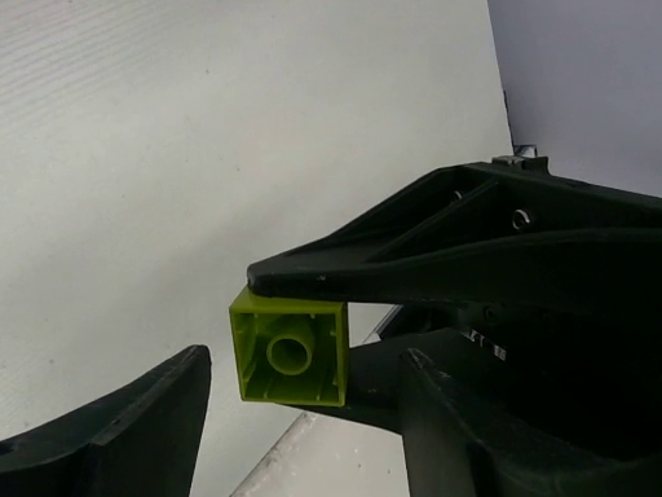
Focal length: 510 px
Give me the depth of the lime green lego seen at column 288, row 352. (in millimetres) Roughly is fine.
Answer: 149
Find the left/right offset of the lime green lego seen at column 288, row 352 relative to the tips of the gripper. (in millimetres) Roughly is fine. Use signs: + is right.
Answer: -3
